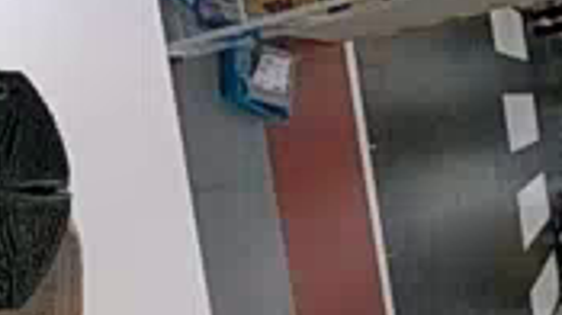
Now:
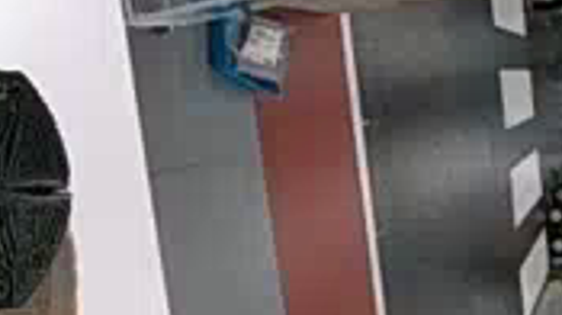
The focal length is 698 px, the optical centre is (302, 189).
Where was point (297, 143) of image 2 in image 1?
[306, 166]
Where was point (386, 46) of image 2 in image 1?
[390, 72]
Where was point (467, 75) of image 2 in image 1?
[470, 100]
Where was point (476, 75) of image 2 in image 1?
[479, 100]
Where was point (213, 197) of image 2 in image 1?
[227, 219]
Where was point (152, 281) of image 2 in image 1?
[191, 261]
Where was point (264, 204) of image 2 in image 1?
[277, 226]
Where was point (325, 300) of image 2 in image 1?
out of view
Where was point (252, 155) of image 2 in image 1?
[263, 179]
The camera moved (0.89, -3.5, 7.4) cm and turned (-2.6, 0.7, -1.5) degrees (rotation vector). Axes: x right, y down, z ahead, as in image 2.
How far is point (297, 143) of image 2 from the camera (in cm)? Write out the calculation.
Same point in image 1: (306, 166)
Lens distortion: small
With the camera's turn undone = (306, 166) rotated by (2.6, -0.7, 1.5) degrees = (298, 134)
Disparity in y = 134 − 143 = -9 px, too small to triangulate
Depth by eye ≈ 254.7 cm
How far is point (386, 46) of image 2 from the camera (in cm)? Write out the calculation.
Same point in image 1: (390, 72)
Lens distortion: small
With the camera's turn undone = (390, 72) rotated by (2.6, -0.7, 1.5) degrees = (386, 42)
Disparity in y = 42 − 46 = -4 px, too small to triangulate
Depth by eye ≈ 356.1 cm
